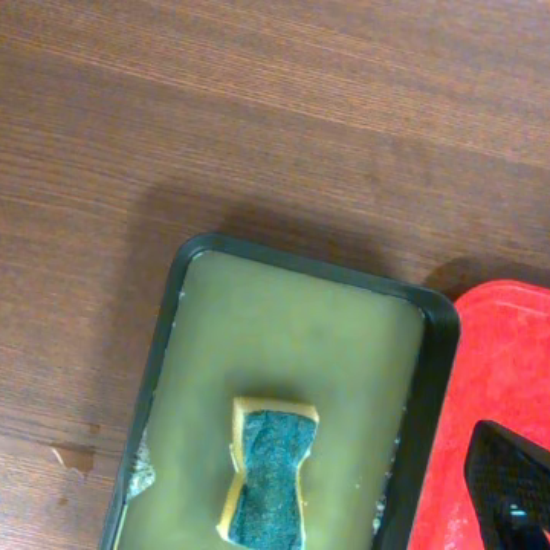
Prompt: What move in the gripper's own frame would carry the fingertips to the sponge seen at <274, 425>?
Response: Right: 31mm, down: 153mm, forward: 172mm

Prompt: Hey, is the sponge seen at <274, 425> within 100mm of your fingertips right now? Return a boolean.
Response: False

